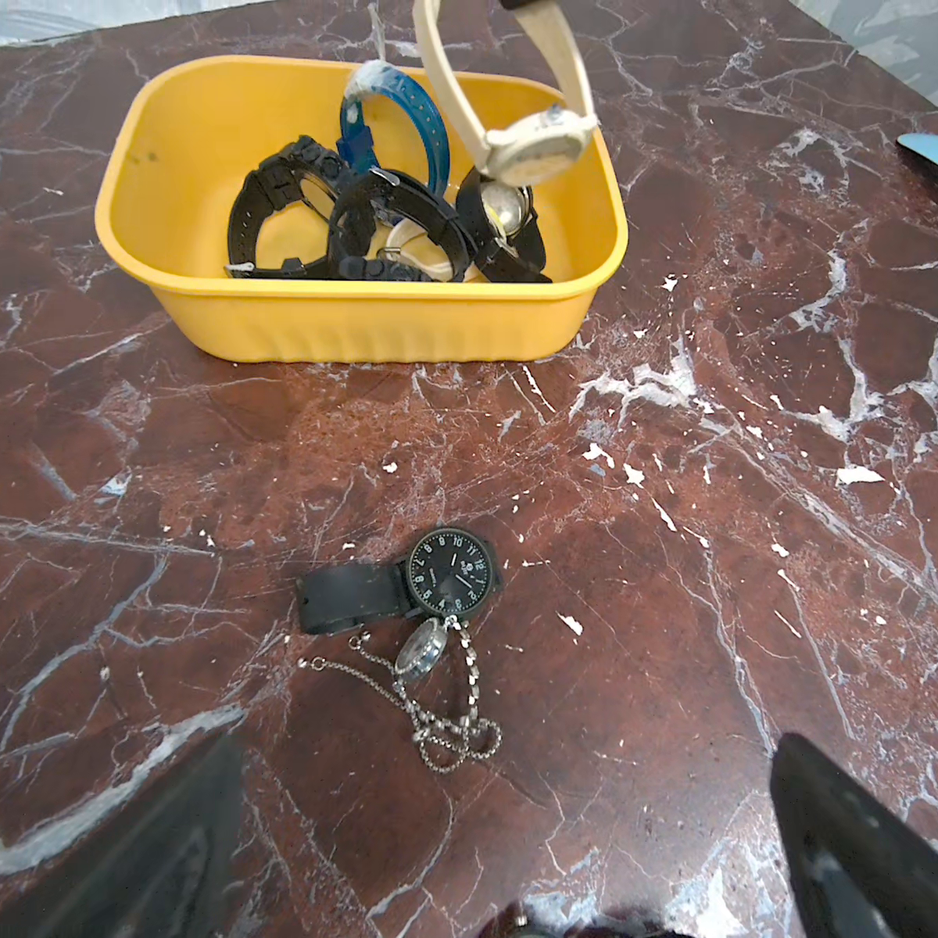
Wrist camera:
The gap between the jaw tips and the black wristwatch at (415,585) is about 13.8 cm.
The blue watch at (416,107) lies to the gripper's left.
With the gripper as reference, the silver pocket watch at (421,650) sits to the left.
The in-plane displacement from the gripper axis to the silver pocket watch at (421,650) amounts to 3.6 cm to the left and 6.6 cm down.
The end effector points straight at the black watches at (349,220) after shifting 8.7 cm to the left and 7.1 cm up.
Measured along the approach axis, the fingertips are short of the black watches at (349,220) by 24.4 cm.
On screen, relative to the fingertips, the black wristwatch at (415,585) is higher.
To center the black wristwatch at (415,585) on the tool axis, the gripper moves 4.2 cm to the left and 5.7 cm down.
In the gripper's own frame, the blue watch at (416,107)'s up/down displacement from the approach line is 12.1 cm up.
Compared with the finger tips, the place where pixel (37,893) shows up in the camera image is lower.
